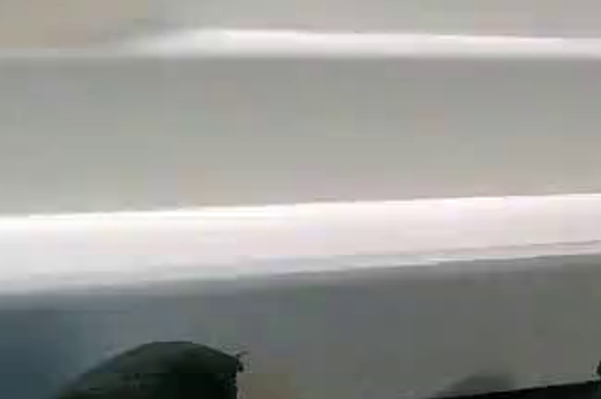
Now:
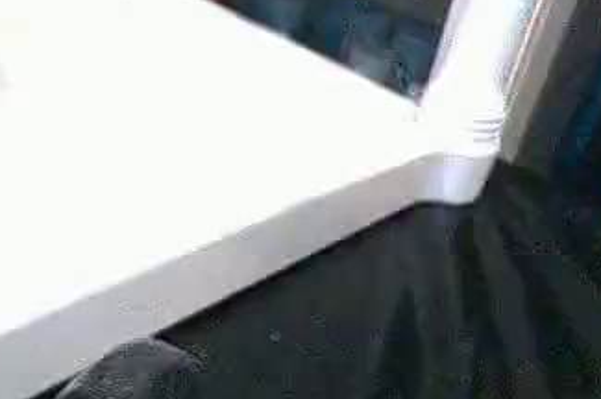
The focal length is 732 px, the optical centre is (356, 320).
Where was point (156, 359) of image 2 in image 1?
on the gripper
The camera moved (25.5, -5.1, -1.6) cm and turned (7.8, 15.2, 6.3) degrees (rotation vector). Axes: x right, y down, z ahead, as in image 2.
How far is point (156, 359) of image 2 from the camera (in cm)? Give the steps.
Match in image 1: it moves with the camera, so can't triangulate
Depth ≈ 8.6 cm
